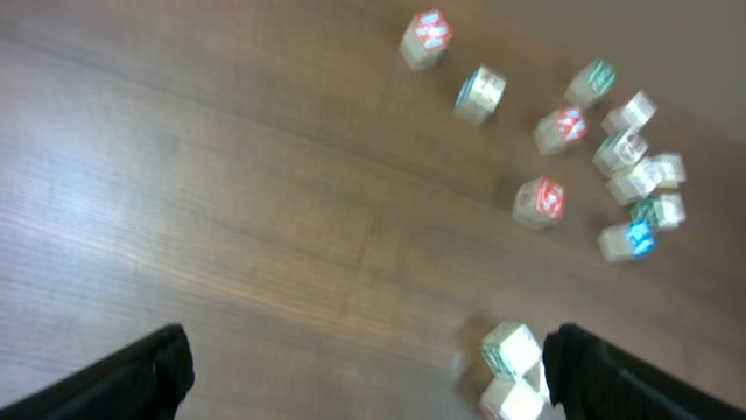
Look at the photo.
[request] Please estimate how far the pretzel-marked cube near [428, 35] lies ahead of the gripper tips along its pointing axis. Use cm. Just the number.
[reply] 32.3
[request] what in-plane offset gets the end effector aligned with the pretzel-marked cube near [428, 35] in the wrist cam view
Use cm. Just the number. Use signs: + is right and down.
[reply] (+5.2, -6.4)
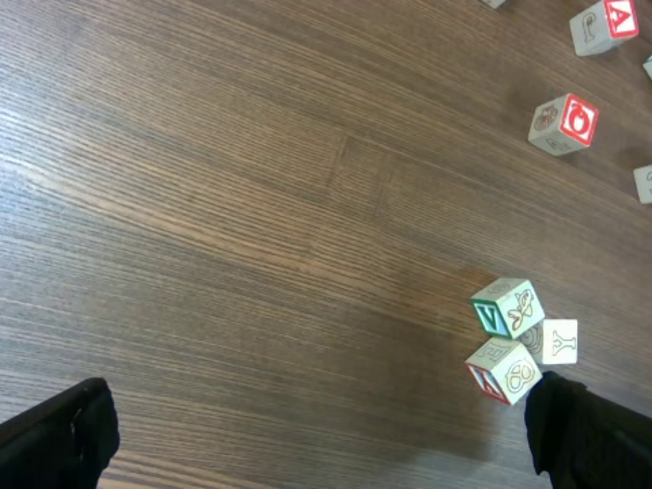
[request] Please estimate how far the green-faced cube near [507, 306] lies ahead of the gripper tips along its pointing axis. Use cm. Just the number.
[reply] 16.7
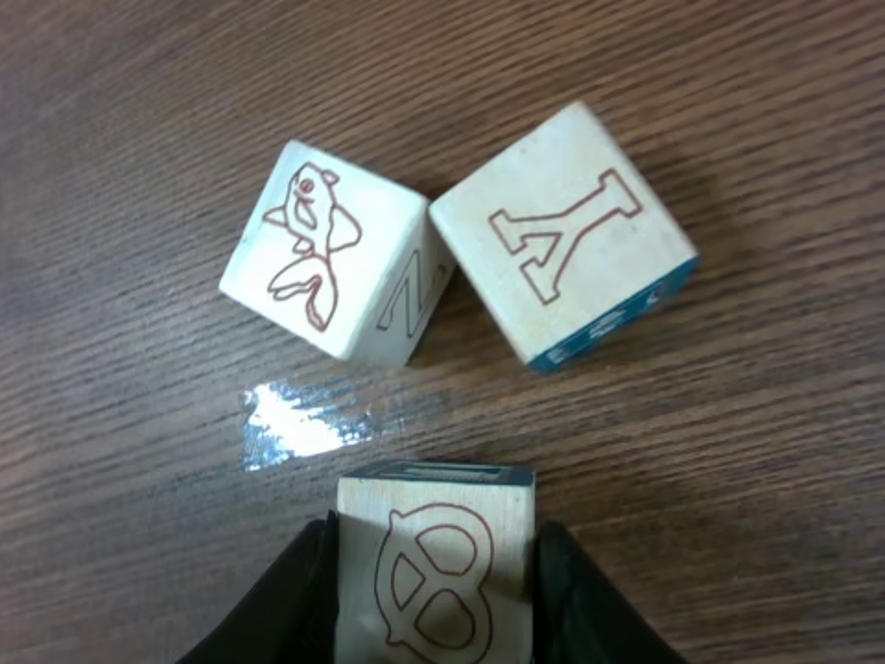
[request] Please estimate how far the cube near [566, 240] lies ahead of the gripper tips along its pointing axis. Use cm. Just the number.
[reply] 1.6
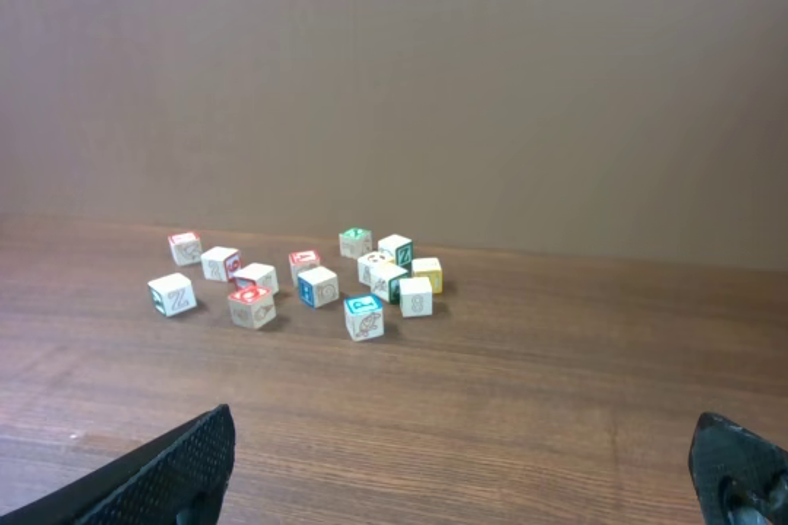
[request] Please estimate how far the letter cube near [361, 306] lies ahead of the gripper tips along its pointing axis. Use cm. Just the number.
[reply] 30.5
